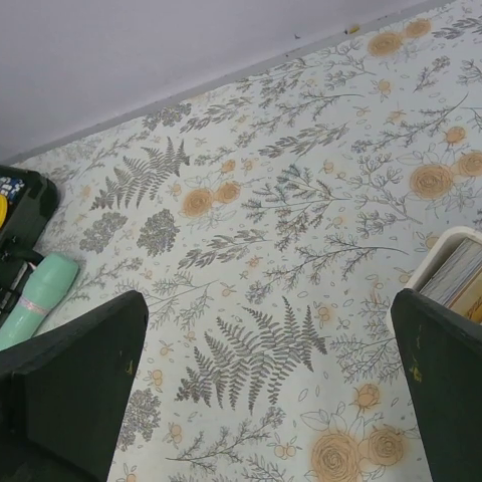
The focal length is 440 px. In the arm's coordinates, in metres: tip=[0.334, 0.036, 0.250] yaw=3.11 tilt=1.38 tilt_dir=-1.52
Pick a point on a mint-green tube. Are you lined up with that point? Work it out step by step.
Mint-green tube: at (52, 276)
Going straight down, the gripper lands at: (386, 399)
Error right in the image ≈ -0.359 m
Error up in the image ≈ 0.151 m
Image right, in the arm's axes = (cos(yaw), sin(yaw)) = (cos(3.11), sin(3.11)) = (-1.000, 0.032)
Image up, in the arm's axes = (-sin(yaw), cos(yaw)) = (-0.032, -1.000)
Move = error right × image right + error up × image up = -0.359 × (-1.000, 0.032) + 0.151 × (-0.032, -1.000) = (0.354, -0.162) m
Target = tip + move = (0.334, 0.036) + (0.354, -0.162) = (0.688, -0.126) m
Length of the move = √(0.354² + (-0.162)²) = 0.389 m
Lined up (within 0.02 m)? 0.389 ≥ 0.02, so no
